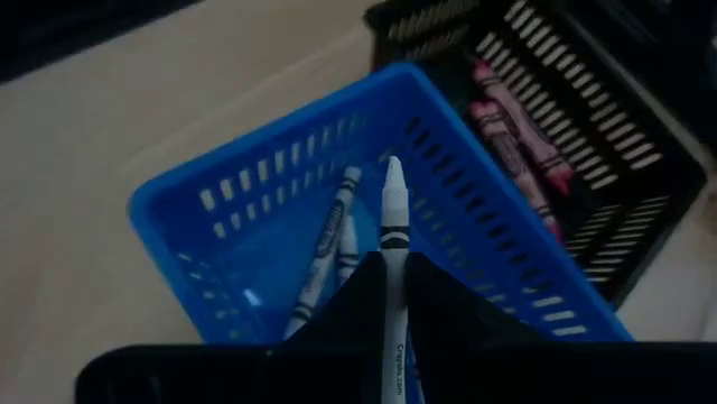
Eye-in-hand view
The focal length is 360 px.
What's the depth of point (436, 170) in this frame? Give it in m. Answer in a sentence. It's about 0.157 metres away.
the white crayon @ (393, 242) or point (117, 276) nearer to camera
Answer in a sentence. The white crayon @ (393, 242) is nearer the lens.
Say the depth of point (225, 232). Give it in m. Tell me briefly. About 0.147 metres from the camera.
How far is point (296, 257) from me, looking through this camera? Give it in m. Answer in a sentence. It's 0.160 metres away.
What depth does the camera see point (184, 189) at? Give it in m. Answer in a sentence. I'd say 0.108 metres.
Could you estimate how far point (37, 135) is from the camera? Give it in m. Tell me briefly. Somewhere near 0.148 metres.
